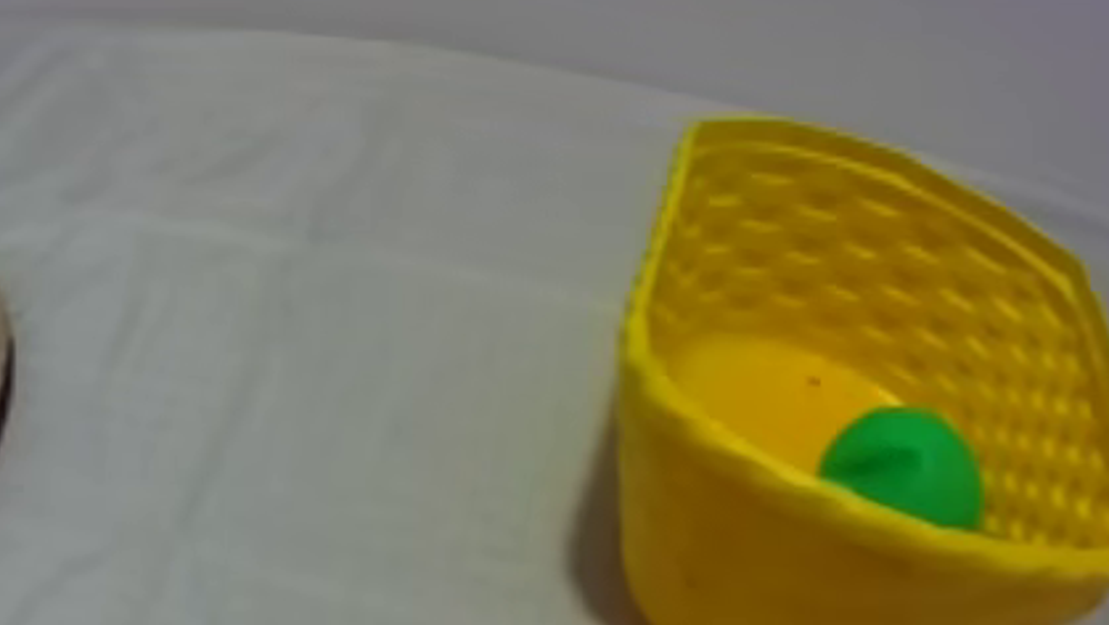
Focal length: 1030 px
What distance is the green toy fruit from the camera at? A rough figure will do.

Its depth is about 32 cm.

